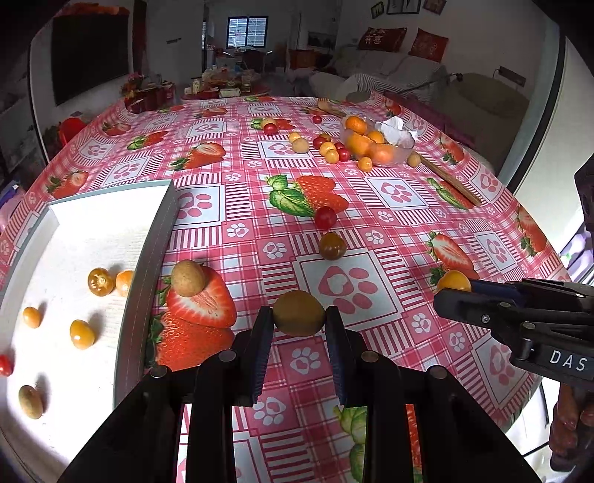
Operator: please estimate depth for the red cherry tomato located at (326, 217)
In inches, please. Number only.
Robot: 8.1
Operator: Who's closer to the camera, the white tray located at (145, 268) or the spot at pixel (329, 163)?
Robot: white tray located at (145, 268)
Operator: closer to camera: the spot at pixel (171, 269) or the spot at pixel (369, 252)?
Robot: spot at pixel (171, 269)
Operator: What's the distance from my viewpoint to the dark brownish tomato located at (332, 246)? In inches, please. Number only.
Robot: 7.1
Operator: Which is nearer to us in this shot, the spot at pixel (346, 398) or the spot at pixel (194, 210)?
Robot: spot at pixel (346, 398)
